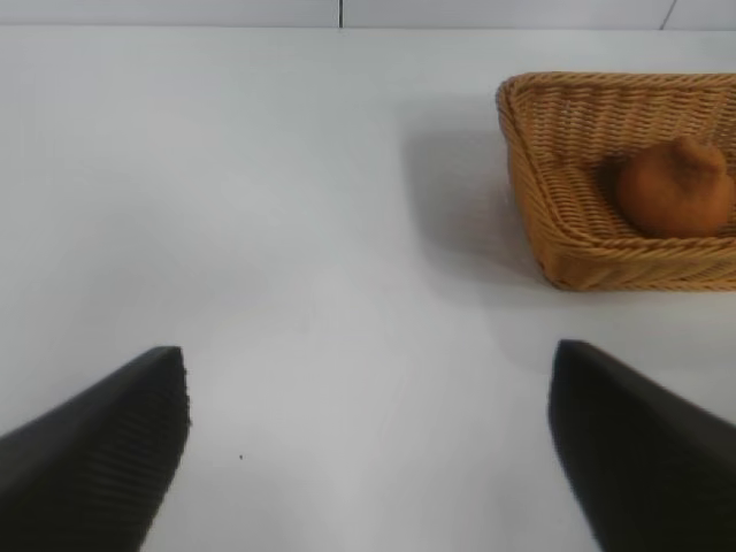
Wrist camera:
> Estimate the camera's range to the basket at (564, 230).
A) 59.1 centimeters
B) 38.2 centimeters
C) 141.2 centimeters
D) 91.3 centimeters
B)
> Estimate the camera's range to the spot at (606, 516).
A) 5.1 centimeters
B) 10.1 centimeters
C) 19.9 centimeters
B)
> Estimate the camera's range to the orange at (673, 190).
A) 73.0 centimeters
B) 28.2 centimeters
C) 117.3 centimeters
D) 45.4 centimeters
D)
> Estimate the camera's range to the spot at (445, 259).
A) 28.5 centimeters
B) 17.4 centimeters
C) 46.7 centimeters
C)
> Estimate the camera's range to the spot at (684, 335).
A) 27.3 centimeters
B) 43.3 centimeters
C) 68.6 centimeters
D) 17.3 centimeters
B)
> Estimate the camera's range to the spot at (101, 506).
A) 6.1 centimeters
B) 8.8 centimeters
B)
